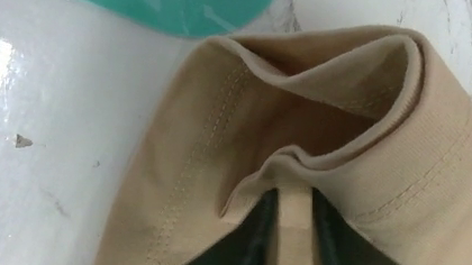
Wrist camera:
Measure the sideways offset of the tan cloth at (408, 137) from the jaws. Answer in inches. Answer in JSON. Positive means left.
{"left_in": -1.2}
